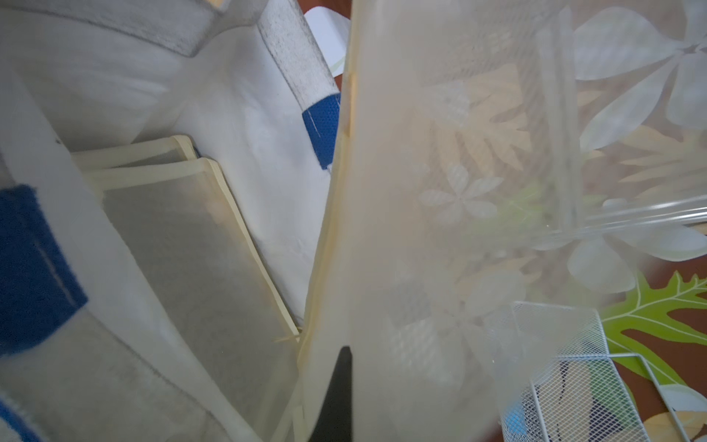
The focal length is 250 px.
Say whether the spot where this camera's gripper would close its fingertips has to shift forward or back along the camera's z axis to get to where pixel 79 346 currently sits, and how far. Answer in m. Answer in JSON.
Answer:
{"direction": "back", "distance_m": 0.021}

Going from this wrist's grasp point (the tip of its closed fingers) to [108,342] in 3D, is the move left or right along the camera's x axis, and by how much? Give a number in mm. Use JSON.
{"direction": "left", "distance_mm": 80}

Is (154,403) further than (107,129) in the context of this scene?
No

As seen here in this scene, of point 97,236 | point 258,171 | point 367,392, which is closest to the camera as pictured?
point 367,392

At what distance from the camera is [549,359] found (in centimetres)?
34.0

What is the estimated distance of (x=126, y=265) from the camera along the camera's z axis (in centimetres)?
10.4

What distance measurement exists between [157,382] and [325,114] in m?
0.152

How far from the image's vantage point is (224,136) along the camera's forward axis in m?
0.199

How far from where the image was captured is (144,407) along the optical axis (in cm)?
8.1

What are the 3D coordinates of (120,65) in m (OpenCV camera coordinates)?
(-0.101, -0.063, 0.108)

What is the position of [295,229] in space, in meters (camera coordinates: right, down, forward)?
(-0.049, 0.007, 0.214)

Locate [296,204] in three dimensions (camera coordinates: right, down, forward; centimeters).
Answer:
(-4.5, -1.2, 20.3)

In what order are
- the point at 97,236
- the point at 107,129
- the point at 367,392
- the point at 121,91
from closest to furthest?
the point at 367,392 < the point at 97,236 < the point at 121,91 < the point at 107,129

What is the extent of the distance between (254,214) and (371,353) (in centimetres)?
15.6

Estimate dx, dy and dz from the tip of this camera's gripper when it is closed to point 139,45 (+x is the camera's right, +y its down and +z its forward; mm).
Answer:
(-88, -117, 6)

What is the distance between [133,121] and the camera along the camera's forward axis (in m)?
0.150

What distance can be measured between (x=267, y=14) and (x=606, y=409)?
0.495 meters

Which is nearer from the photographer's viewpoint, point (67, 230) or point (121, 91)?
point (67, 230)

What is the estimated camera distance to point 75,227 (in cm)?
8.9

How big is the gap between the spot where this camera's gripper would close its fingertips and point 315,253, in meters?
0.120

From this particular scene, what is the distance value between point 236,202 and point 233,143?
0.052m

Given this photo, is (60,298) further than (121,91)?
No

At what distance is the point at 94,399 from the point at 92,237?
0.054 metres

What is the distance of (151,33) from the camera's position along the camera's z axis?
9.8 centimetres

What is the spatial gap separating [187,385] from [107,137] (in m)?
0.149

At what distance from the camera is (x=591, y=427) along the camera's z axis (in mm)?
289

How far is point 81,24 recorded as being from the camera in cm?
8.5
